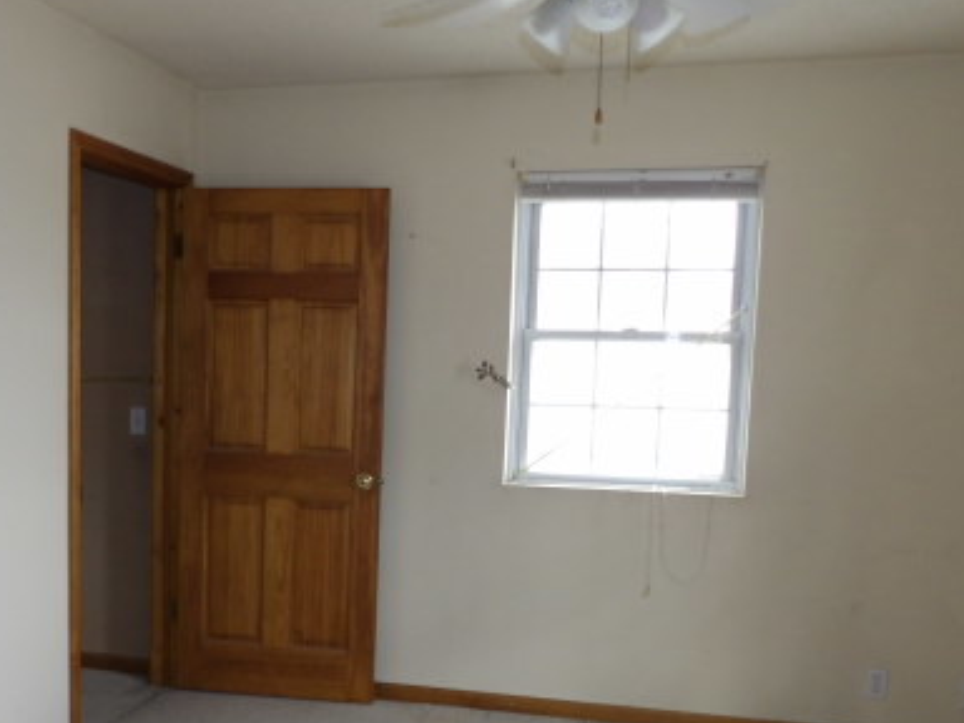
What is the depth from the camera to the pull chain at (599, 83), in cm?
227.0
